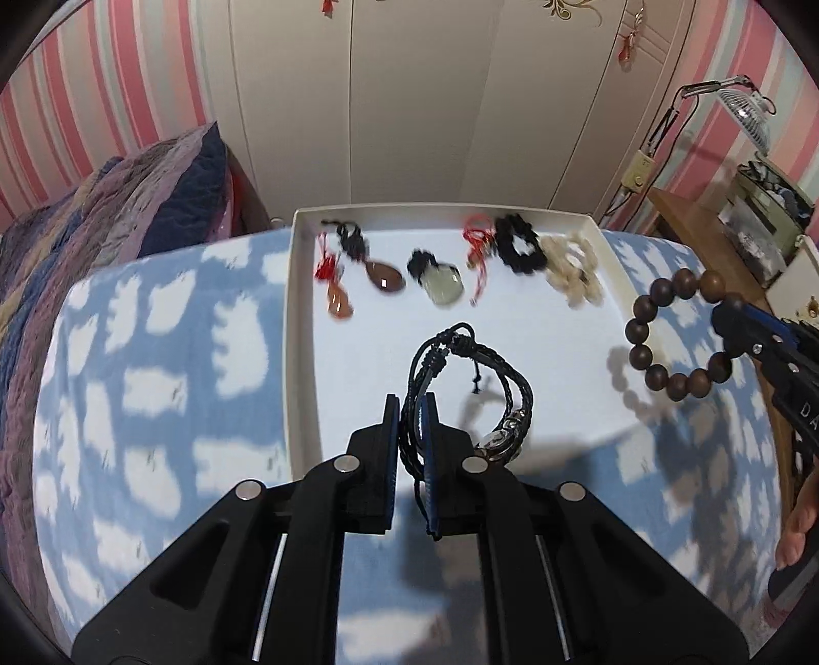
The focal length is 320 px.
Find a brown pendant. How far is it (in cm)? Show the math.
Pixel: (382, 275)
Opposite edges: (366, 269), (404, 286)
Size in pixels = √((404 - 366)² + (286 - 269)²) = 42 px
Real size ≈ 3.6 cm
Distance = focal length × real size / size in pixels = 320 × 3.6 / 42 = 27.4 cm
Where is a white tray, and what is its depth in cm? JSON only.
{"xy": [342, 368], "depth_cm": 23.1}
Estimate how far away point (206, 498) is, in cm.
16.5
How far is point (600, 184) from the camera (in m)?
1.089
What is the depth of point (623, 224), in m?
1.011
